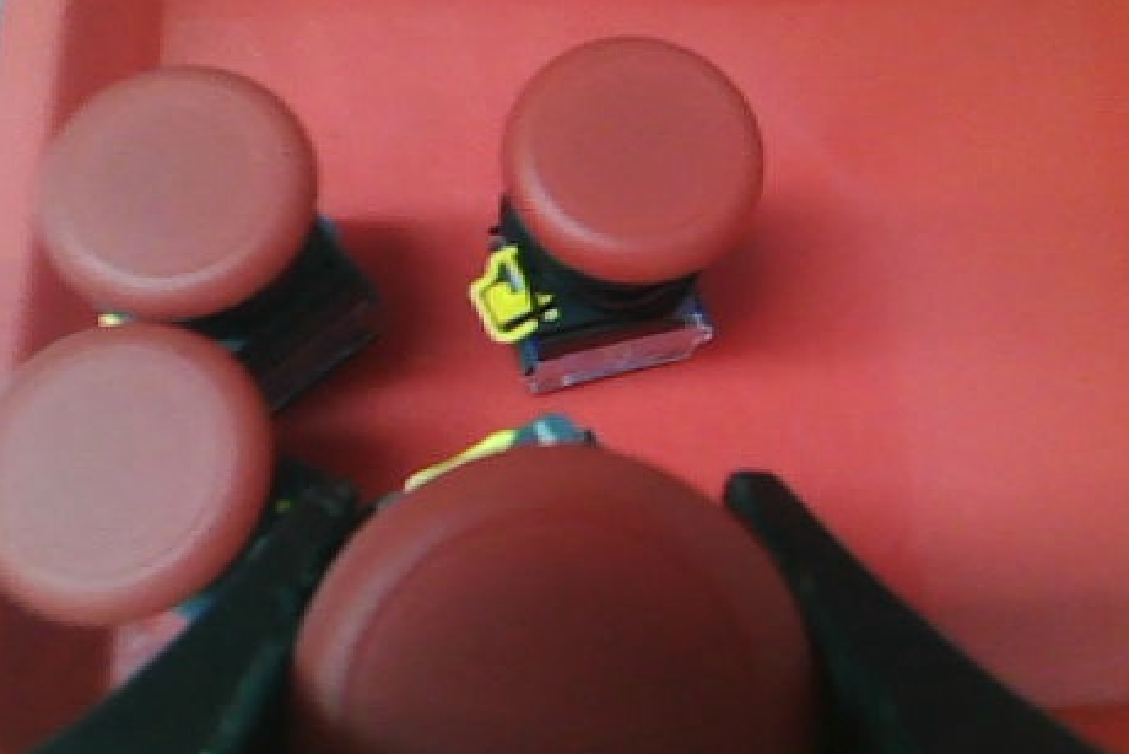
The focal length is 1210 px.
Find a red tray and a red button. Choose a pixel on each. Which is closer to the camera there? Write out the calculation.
Red tray: at (1012, 1), depth ~ 27.5 cm
Red button: at (629, 148), depth ~ 17.5 cm
Compare the depths: 17.5 < 27.5
Closer: red button
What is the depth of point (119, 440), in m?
0.157
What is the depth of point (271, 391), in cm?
21.5
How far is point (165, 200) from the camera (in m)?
0.170
